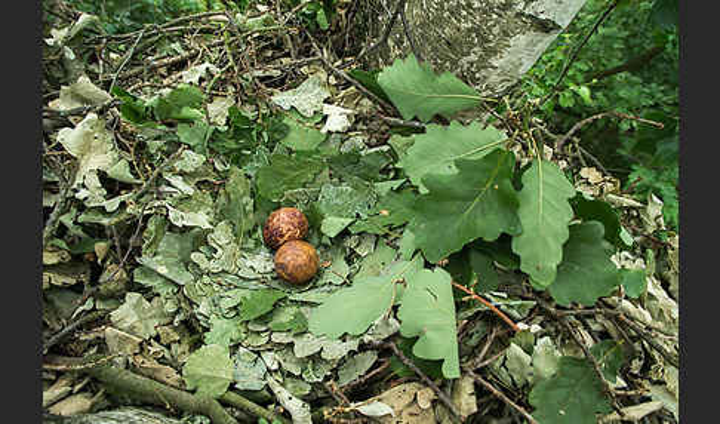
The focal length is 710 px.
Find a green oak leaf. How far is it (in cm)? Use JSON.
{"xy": [542, 221], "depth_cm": 62.0}
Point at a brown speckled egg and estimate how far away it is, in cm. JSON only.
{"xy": [285, 227], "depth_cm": 77.7}
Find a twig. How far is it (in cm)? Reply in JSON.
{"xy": [585, 352], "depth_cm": 66.0}
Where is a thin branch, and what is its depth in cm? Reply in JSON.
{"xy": [602, 116], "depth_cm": 82.4}
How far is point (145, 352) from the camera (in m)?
0.71
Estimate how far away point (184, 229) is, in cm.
79.0
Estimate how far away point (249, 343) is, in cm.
71.2
